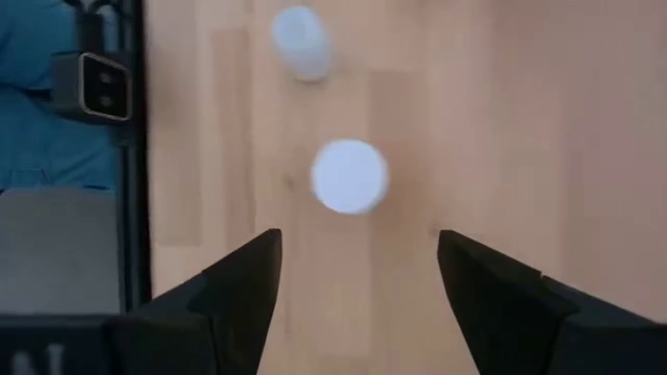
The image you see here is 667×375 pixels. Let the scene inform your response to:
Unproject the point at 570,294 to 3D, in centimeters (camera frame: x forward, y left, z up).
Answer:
(6.5, -4.6, -2.0)

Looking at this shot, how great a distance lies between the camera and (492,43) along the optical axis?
0.830 ft

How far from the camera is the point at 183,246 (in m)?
0.285

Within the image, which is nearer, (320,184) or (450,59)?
(320,184)

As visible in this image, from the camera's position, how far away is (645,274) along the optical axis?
244 mm

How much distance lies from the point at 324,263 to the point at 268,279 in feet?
0.621

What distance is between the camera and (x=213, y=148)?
0.918ft

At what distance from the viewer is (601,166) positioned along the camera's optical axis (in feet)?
0.806

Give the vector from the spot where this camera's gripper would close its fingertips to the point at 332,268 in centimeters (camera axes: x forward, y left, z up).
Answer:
(16.1, 1.0, -4.4)

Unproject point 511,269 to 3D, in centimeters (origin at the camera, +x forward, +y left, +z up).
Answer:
(7.6, -4.0, -1.8)

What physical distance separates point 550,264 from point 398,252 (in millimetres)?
112

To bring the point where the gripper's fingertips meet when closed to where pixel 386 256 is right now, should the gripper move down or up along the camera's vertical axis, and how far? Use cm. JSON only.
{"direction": "down", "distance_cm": 3.4}

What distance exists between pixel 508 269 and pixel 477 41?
23.1cm

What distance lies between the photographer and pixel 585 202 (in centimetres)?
24.7

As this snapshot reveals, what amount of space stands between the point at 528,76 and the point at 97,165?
38.1 centimetres

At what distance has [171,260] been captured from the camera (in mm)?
286

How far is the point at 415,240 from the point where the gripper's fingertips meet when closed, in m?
0.164

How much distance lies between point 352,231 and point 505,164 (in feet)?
0.413

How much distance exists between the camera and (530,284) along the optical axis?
6.9 centimetres

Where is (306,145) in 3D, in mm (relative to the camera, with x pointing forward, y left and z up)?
(270, 20, 35)

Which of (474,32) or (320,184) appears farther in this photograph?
(474,32)

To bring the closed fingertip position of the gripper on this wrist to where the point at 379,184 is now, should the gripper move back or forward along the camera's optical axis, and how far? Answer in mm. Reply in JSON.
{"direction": "forward", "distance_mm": 88}

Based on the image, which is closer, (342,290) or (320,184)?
(320,184)

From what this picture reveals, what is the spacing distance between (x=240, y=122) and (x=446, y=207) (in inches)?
6.94

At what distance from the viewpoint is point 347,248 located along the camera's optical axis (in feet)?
0.881
